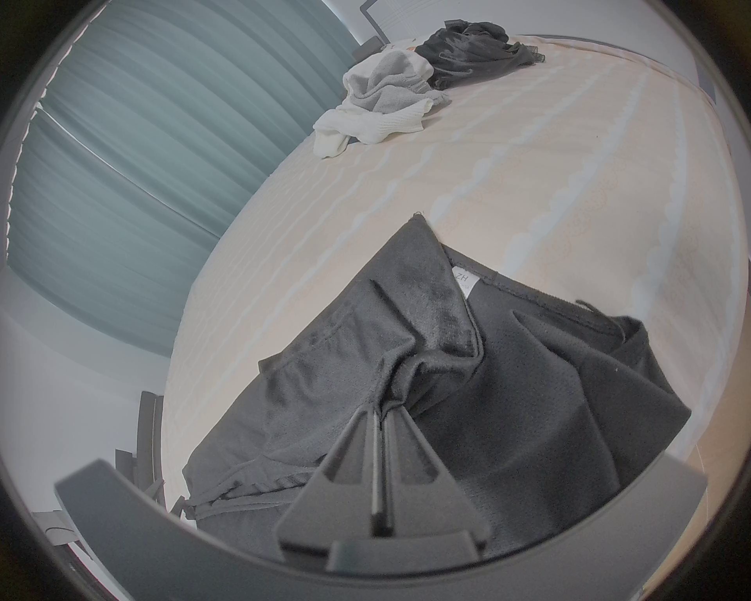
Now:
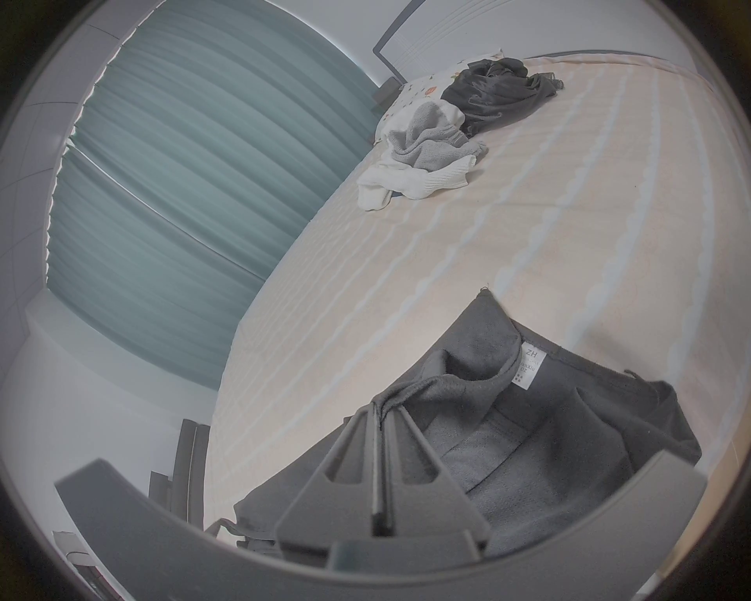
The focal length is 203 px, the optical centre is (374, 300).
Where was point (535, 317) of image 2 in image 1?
[469, 241]
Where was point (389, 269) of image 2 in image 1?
[331, 207]
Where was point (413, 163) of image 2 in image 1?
[371, 108]
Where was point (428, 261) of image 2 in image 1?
[368, 197]
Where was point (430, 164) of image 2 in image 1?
[387, 109]
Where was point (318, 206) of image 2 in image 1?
[280, 162]
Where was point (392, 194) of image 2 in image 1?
[349, 140]
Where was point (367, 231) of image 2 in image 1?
[318, 177]
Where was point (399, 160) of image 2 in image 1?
[357, 104]
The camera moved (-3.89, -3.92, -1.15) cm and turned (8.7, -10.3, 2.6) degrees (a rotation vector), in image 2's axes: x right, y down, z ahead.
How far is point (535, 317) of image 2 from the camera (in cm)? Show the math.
In image 1: (469, 241)
Lens distortion: too large to triangulate
Estimated depth ≈ 13.8 cm
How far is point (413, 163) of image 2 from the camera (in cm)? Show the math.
In image 1: (371, 108)
Lens distortion: too large to triangulate
Estimated depth ≈ 34.4 cm
